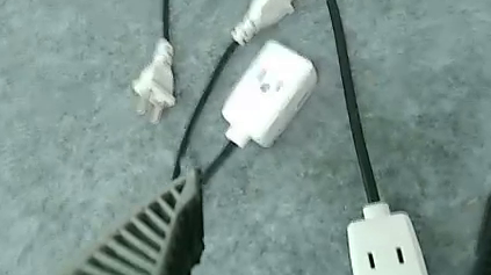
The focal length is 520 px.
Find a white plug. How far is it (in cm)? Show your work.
Pixel: (279, 80)
Opposite edges: (235, 143), (297, 55)
Size in the image = sqrt((297 - 235)**2 + (143 - 55)**2) = 108 px
Physical size ~ 5.7 cm
Distance = focal length * physical size / size in the image = 520 * 5.7 / 108 = 27.4 cm
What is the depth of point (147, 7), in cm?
35.3
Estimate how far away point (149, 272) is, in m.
0.091
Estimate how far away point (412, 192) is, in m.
0.248
